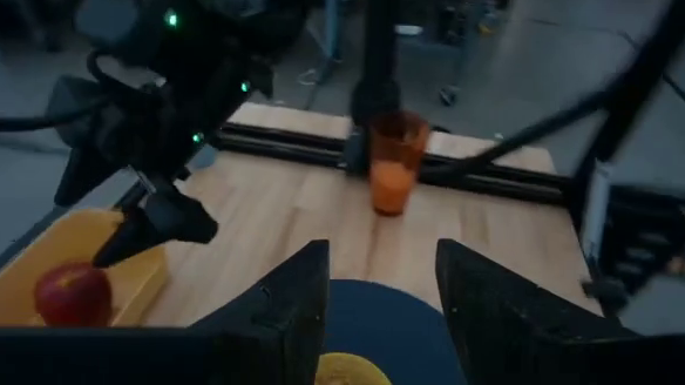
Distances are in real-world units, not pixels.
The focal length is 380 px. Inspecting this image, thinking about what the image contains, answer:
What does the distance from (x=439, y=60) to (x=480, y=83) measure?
484 mm

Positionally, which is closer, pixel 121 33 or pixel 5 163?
pixel 121 33

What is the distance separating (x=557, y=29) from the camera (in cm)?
407.2

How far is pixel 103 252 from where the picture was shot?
313 millimetres

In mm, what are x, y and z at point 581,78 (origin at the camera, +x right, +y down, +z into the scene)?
(2046, -981, 3163)

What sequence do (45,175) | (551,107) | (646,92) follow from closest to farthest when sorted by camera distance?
(646,92) < (45,175) < (551,107)

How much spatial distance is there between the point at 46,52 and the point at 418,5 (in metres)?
2.947

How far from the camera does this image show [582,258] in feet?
1.945

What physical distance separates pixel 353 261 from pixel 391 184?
13.3 centimetres

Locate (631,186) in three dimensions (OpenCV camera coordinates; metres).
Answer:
(0.555, -0.012, 0.703)

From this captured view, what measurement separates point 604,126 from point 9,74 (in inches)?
140.03

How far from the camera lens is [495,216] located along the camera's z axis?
655 millimetres

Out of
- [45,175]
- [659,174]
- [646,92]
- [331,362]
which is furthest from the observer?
[659,174]

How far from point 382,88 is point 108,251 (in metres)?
0.443

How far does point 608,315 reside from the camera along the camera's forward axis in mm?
517

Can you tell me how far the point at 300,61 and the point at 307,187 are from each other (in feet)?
8.673

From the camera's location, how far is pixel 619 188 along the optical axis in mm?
699

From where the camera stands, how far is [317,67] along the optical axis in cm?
302.1

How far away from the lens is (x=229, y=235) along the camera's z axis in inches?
23.39

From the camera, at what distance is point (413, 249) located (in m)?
0.590

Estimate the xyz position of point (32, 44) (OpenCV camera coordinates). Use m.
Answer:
(-2.472, -1.184, 3.089)

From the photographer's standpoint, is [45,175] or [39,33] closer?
[45,175]

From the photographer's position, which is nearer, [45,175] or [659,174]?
[45,175]
